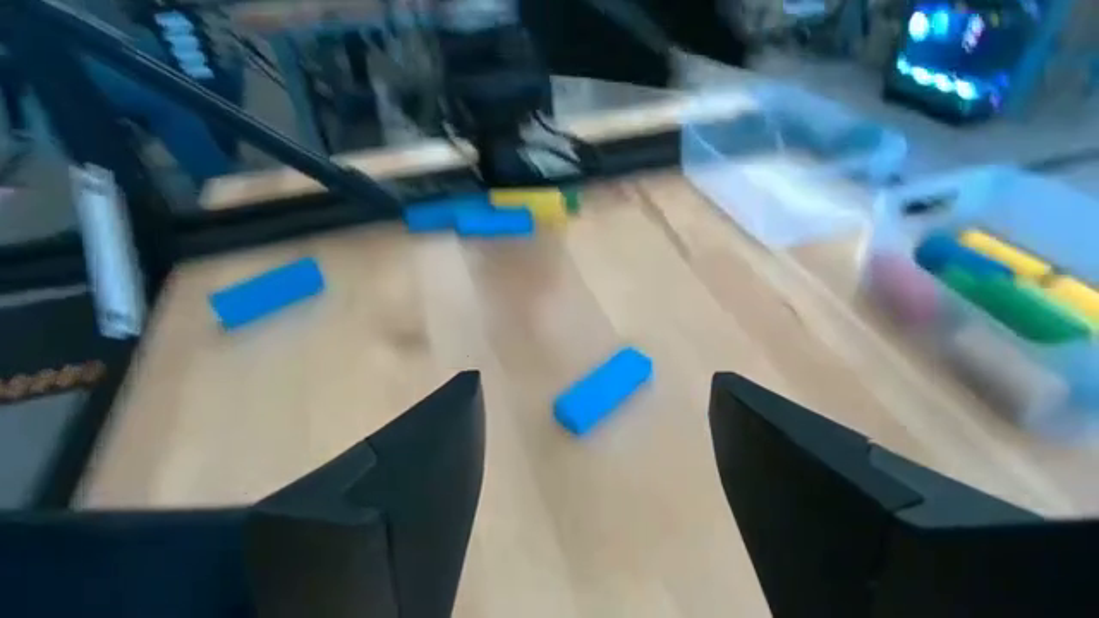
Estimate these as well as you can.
the blue block located at (x=608, y=385) est. width (centimeters): 2.9
camera range to the yellow block located at (x=1027, y=266) (centimeters): 42.5
depth of the blue block located at (x=608, y=385) (centimeters): 38.3
